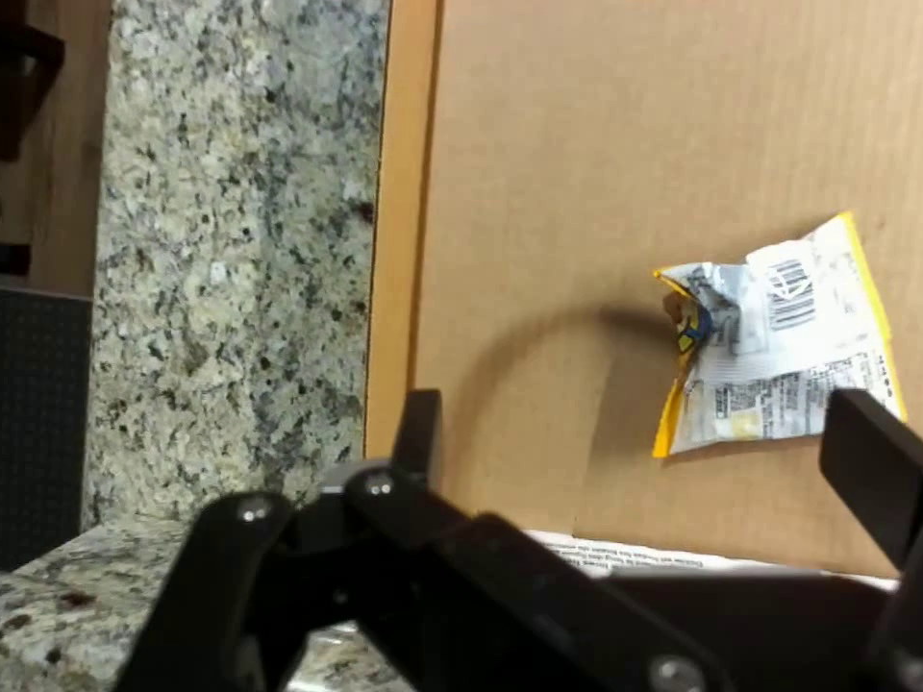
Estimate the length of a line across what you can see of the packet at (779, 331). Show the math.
Actual size ≈ 8.4 cm
Edges: (679, 348), (885, 314)
Size in the image = √((885 − 679)² + (348 − 314)²) = 209 px
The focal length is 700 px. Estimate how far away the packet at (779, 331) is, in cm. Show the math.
Depth = focal length × actual size ÷ size in the image = 700 × 8.4 ÷ 209 = 28.1 cm
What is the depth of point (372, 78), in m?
0.311
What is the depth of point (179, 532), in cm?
32.9
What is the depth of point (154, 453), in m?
0.341
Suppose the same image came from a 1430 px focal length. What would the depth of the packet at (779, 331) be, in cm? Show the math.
Depth = focal length × actual size ÷ size in the image = 1430 × 8.4 ÷ 209 = 57.5 cm
